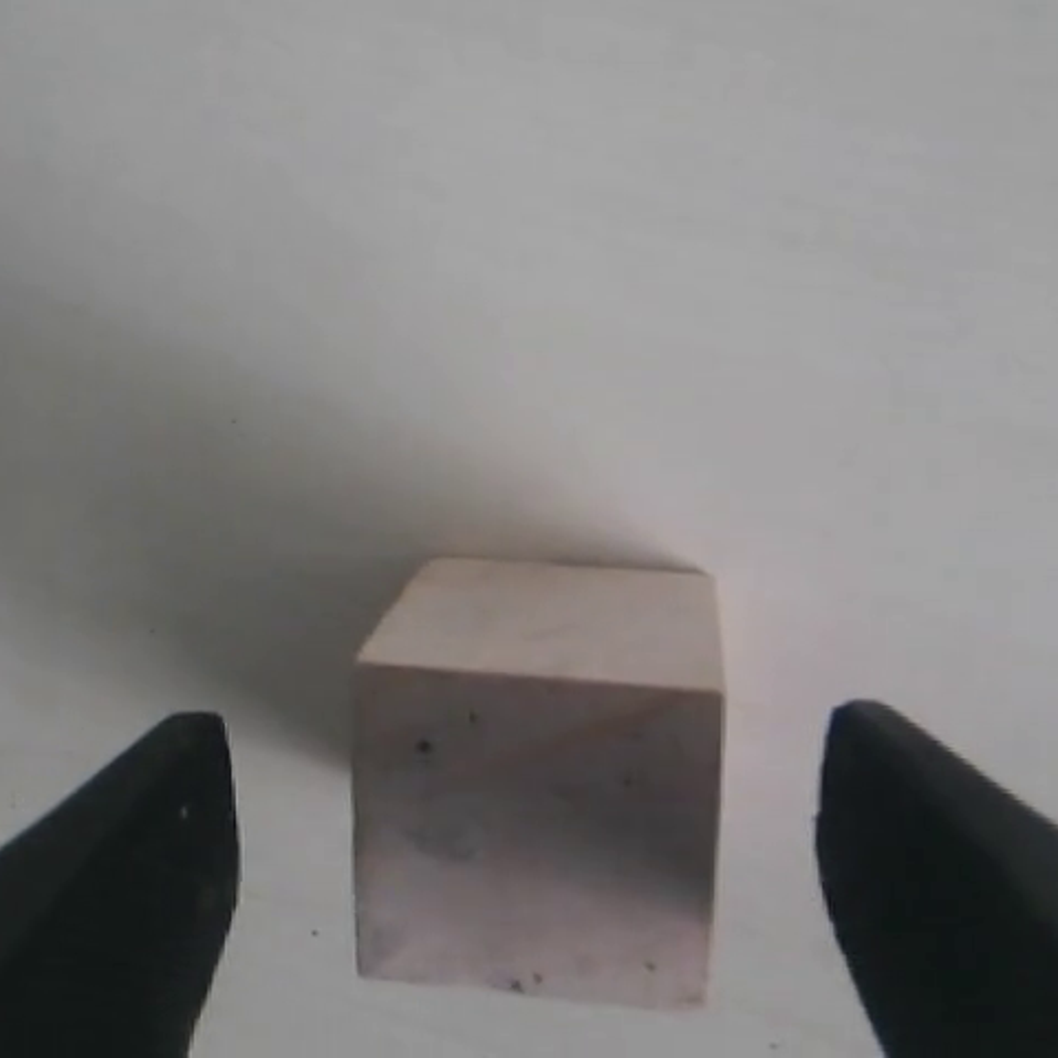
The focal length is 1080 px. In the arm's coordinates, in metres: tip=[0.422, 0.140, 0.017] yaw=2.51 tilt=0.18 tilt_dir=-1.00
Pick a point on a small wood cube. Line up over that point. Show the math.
Small wood cube: pixel (541, 761)
Going straight down, the gripper lands at: (528, 792)
Gap right in the image: about 0.001 m
Gap up in the image: about 0.006 m
Image right, in the arm's axes = (cos(yaw), sin(yaw)) = (cos(2.51), sin(2.51)) = (-0.807, 0.590)
Image up, in the arm's axes = (-sin(yaw), cos(yaw)) = (-0.590, -0.807)
Move = gap right * image right + gap up * image up = 0.001 * (-0.807, 0.590) + 0.006 * (-0.590, -0.807) = (-0.004, -0.004) m
New position = tip + move = (0.422, 0.140) + (-0.004, -0.004) = (0.418, 0.136) m
Length of the move = sqrt((-0.004)^2 + (-0.004)^2) = 0.006 m
Lined up to begin with (within 0.02 m)? 0.006 < 0.02, so yes
